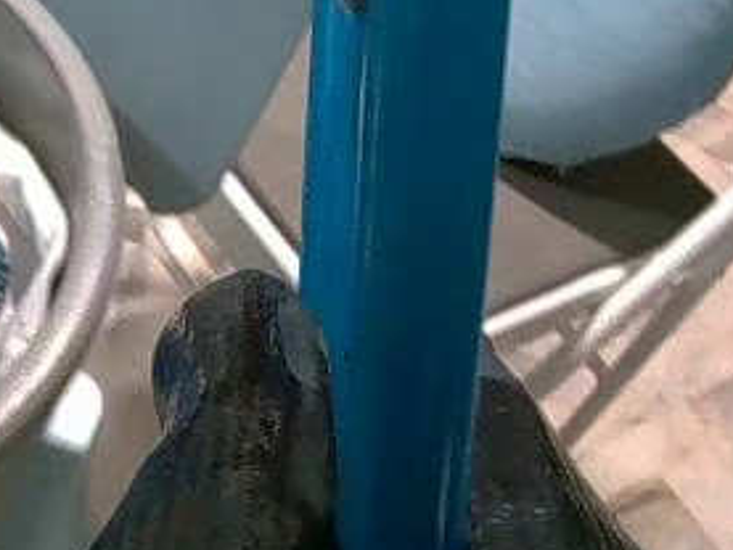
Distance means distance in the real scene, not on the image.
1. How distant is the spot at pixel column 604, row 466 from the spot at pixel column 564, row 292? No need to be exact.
Approximately 49 centimetres
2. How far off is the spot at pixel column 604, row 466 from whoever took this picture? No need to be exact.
Approximately 113 centimetres
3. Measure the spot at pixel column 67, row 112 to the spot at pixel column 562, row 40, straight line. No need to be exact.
Approximately 38 centimetres
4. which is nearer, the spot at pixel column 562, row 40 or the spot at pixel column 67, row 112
The spot at pixel column 67, row 112
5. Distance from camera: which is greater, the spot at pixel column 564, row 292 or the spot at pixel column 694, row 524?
The spot at pixel column 694, row 524
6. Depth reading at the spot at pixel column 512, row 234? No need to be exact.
Approximately 70 centimetres
